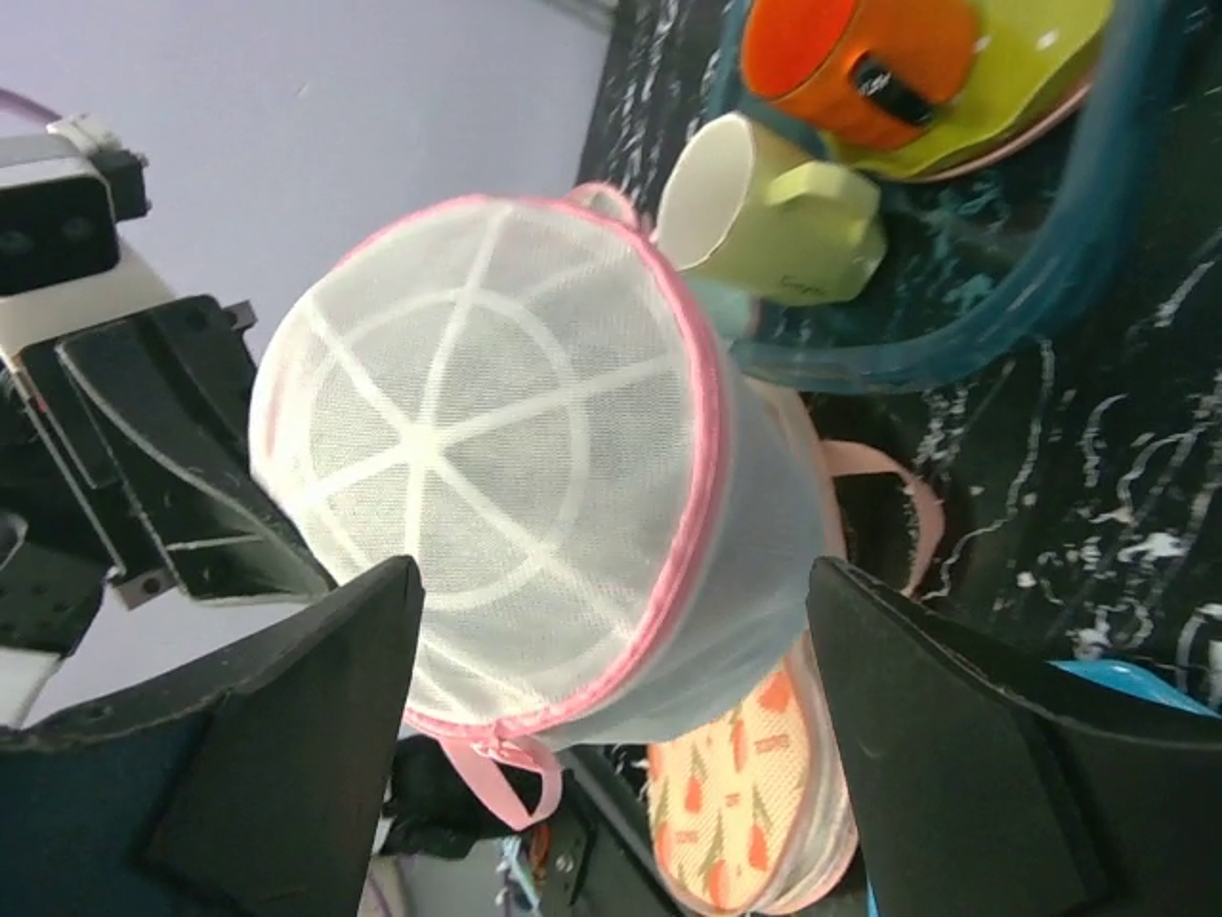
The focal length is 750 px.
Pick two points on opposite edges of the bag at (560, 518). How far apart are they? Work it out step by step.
Physical span ≈ 19.0 cm
Endpoints: (384, 230), (690, 730)
Apparent span = √((690 - 384)² + (730 - 230)²) = 586 px
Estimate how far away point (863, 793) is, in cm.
11.4
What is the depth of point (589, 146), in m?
0.799
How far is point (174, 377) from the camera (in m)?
0.256
